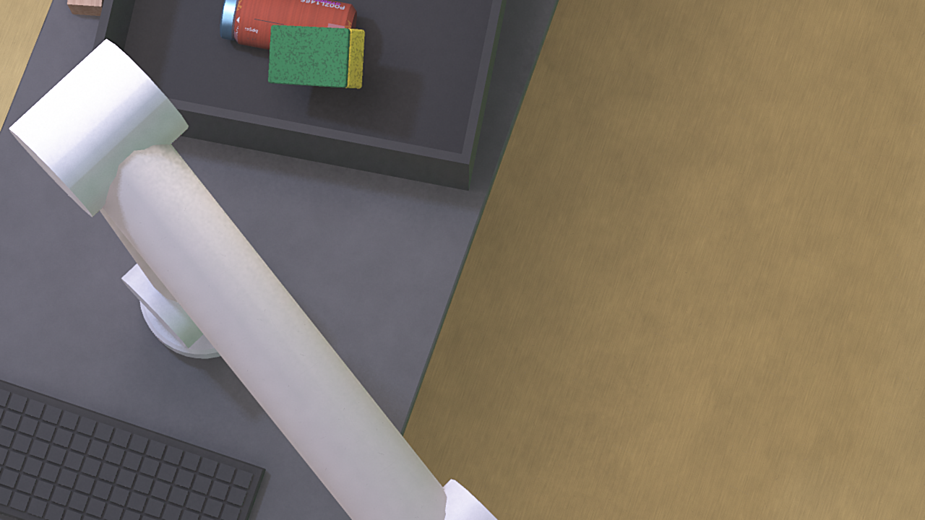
depth excess of point <358, 238> over point <157, 256> (feet): 2.0
depth excess of point <725, 304> over point <68, 79> (feet): 4.2
depth excess of the sponge seen at <316, 56> over point <465, 495> (feet): 1.6
depth excess of point <786, 103> over point <157, 493> (feet): 2.6
point <725, 304> → the sponge seen at <316, 56> length (feet): 3.0
true distance point <786, 103> to point <465, 495> (feet): 4.6
